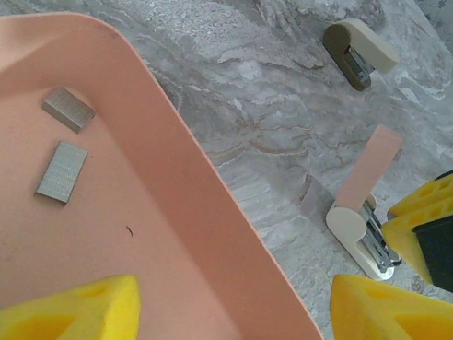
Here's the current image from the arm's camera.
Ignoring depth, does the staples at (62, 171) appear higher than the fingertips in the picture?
Yes.
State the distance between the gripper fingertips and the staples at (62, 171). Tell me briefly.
About 0.097 m from the staples at (62, 171).
